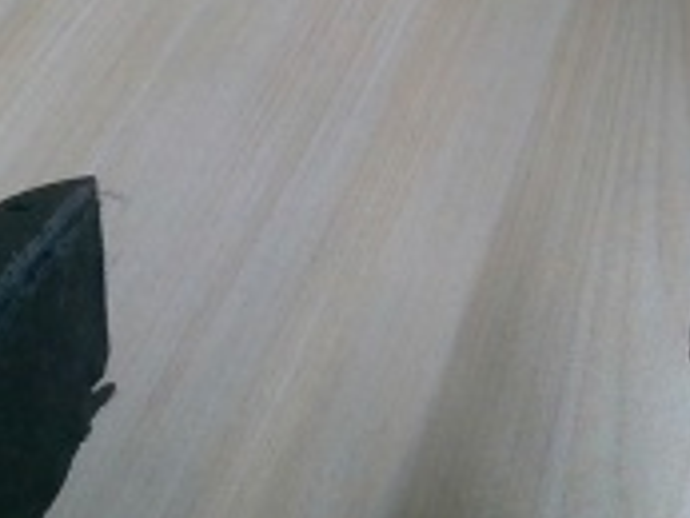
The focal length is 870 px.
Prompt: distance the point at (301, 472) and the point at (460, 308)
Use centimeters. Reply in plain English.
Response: The straight-line distance between the point at (301, 472) and the point at (460, 308) is 4.1 cm.

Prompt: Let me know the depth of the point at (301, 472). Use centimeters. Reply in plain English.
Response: From the lens, the point at (301, 472) is about 14.5 cm away.

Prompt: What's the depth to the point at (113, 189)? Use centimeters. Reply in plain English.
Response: The point at (113, 189) appears at a camera distance of 16.9 cm.

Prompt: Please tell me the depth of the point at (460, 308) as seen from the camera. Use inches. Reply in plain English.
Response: The distance from the camera to the point at (460, 308) is 6.3 in.

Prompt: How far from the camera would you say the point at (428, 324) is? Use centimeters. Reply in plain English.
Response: The distance between the lens and the point at (428, 324) is 15.8 cm.

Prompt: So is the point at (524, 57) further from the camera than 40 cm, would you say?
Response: no

